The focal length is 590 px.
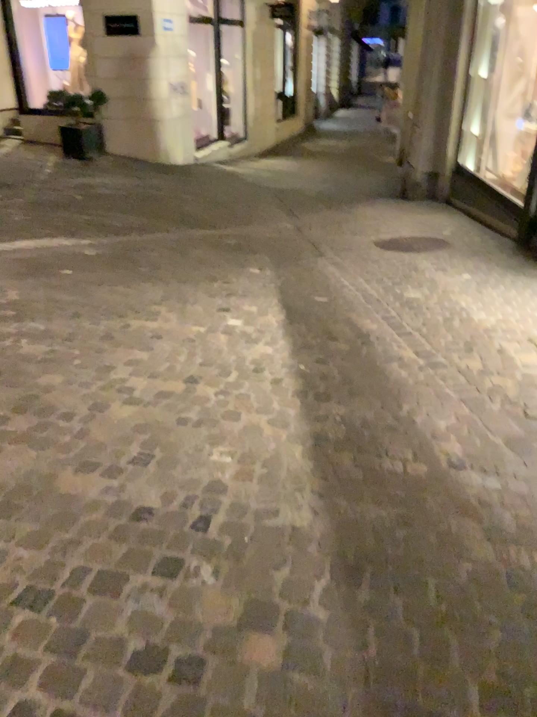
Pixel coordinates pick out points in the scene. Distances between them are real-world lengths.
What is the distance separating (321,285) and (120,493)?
285 centimetres

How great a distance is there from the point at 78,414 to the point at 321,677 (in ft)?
5.27

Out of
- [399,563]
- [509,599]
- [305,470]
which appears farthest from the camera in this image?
[305,470]

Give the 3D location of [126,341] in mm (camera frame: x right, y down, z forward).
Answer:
(-812, -51, 3410)

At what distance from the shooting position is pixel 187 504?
2.01 m

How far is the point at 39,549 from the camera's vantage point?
5.87 feet

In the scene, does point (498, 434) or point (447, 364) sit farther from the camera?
point (447, 364)

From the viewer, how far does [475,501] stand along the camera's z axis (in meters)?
2.07

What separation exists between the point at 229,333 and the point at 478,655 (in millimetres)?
2419

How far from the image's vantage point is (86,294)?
426 centimetres

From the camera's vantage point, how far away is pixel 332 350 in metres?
3.41

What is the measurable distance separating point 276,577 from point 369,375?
5.17 ft

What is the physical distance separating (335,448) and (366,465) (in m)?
0.16

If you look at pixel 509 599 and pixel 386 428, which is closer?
pixel 509 599

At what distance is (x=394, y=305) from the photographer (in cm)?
417

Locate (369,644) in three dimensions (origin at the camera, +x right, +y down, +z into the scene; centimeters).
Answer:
(25, 73, 148)

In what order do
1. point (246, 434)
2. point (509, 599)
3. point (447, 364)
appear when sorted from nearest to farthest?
point (509, 599) → point (246, 434) → point (447, 364)

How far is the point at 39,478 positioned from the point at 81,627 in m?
0.75

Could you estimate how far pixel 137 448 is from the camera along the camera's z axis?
234 centimetres

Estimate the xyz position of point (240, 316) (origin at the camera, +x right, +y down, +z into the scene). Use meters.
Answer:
(-0.18, -0.22, 3.88)

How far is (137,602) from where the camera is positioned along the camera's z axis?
1597mm

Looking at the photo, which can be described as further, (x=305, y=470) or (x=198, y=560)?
(x=305, y=470)

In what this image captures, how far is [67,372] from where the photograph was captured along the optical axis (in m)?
3.00
